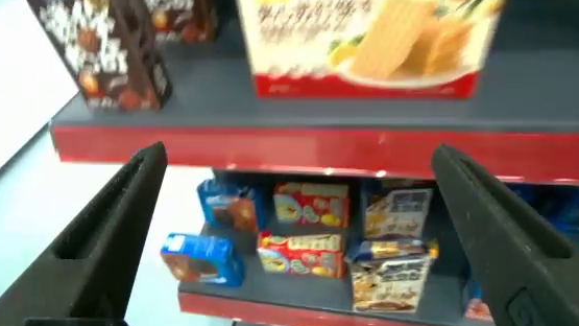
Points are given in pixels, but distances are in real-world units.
measured distance the spot at pixel <244, 69> to the spot at pixel <202, 278> - 48 centimetres
depth to the spot at pixel <358, 234> - 72 centimetres
which farther the spot at pixel <338, 48> vs the spot at pixel <202, 278> - the spot at pixel <202, 278>
the spot at pixel <404, 20> → the spot at pixel <338, 48> length - 6 centimetres
the spot at pixel <244, 69> or the spot at pixel <404, 20> farther away - the spot at pixel <244, 69>
the spot at pixel <424, 85> observed depth - 33 centimetres
the spot at pixel <138, 211> ↔ the spot at pixel <358, 234> distance - 66 centimetres
the spot at pixel <138, 211> distance to camera - 10 centimetres
